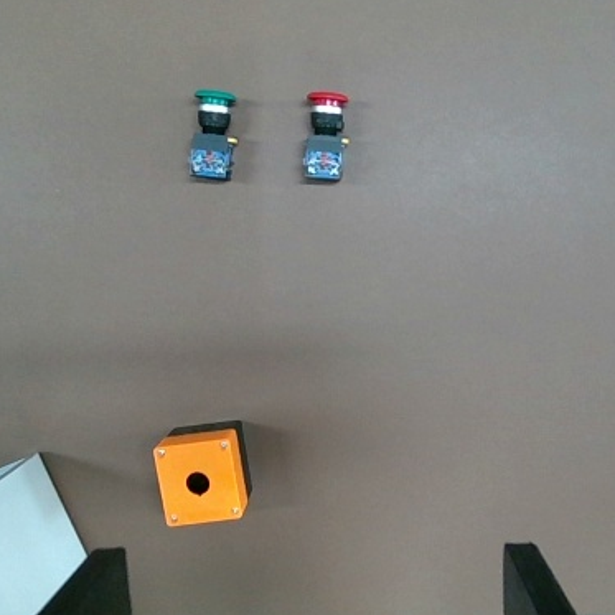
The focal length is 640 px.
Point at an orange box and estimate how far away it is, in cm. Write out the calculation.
Pixel: (201, 464)
Opposite edges: (159, 481), (245, 467)
Size in the image = √((245 − 159)² + (481 − 467)²) = 87 px
Actual size ≈ 8.0 cm
Distance = focal length × actual size ÷ size in the image = 640 × 8.0 ÷ 87 = 58.9 cm
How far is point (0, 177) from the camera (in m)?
0.61
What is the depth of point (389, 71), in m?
0.60
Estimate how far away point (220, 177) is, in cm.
61.1
